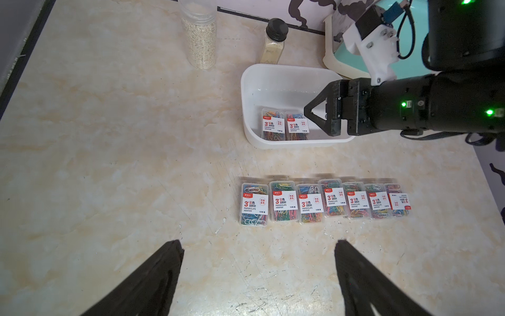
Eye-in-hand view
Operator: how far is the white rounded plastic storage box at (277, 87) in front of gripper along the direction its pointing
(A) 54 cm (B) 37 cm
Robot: (B) 37 cm
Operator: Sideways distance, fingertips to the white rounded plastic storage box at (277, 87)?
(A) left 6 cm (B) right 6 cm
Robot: (B) right 6 cm
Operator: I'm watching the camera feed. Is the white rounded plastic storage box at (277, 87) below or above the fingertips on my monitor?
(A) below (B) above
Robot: (B) above
